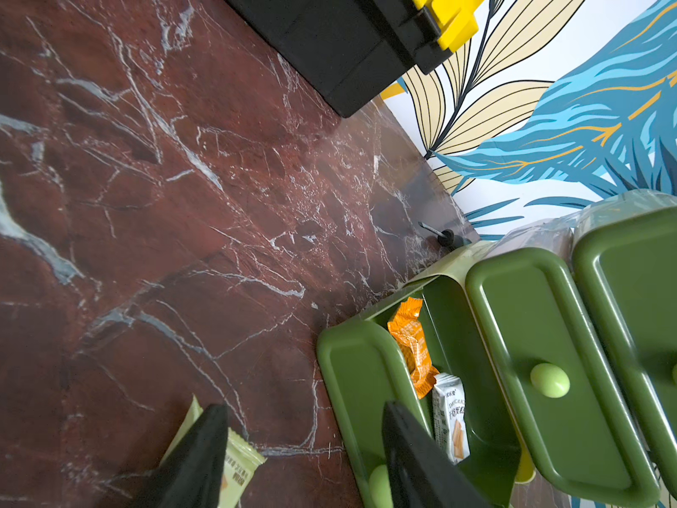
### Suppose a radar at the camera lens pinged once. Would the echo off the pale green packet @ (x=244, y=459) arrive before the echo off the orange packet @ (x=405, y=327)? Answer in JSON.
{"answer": "yes"}

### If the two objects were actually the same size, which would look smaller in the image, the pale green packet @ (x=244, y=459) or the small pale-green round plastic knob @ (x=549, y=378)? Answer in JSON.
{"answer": "the small pale-green round plastic knob"}

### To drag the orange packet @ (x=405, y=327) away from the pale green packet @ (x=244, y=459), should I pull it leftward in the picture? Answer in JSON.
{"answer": "no"}

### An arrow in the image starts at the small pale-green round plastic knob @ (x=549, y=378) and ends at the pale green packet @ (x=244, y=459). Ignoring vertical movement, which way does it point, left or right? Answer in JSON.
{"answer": "left"}

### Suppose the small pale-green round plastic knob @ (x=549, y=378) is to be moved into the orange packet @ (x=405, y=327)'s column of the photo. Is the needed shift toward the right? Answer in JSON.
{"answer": "no"}

